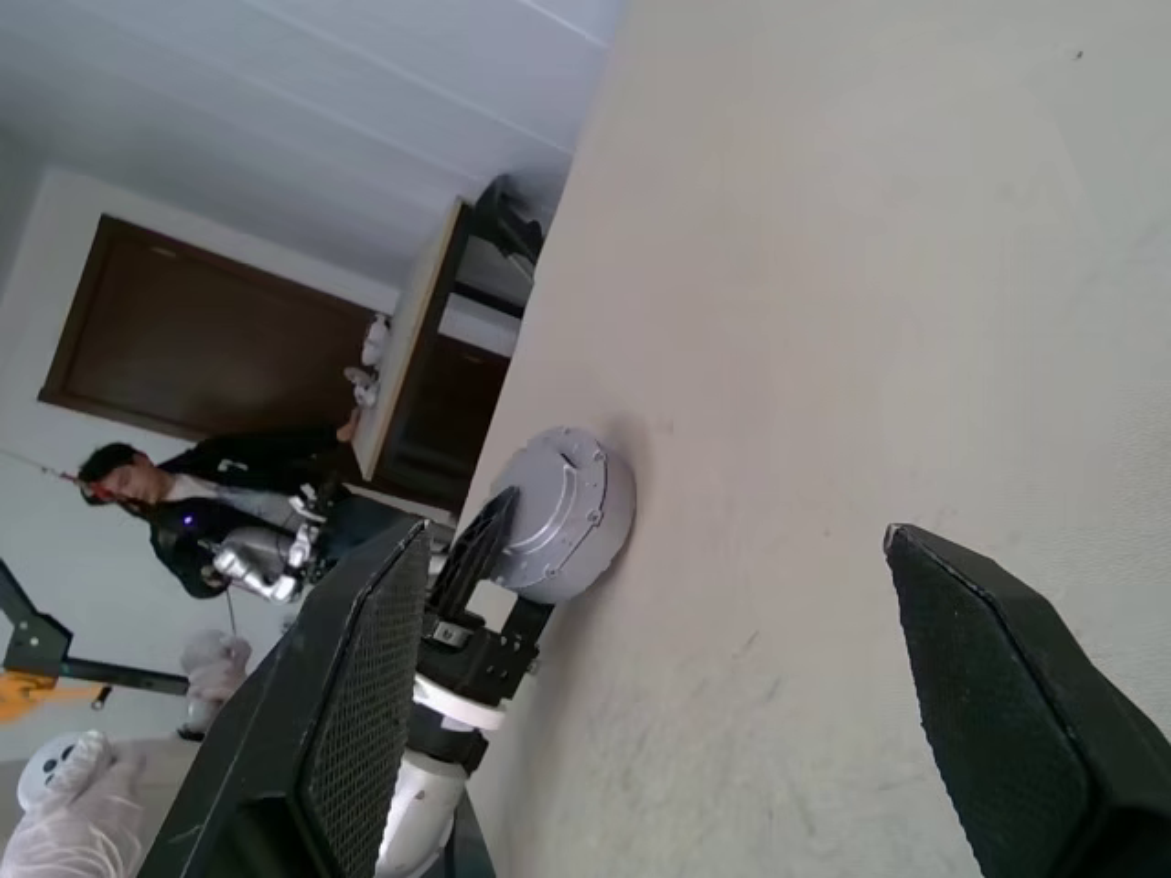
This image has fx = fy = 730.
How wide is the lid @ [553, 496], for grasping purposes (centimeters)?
~6 cm
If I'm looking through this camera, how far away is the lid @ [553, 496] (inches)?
~14 in
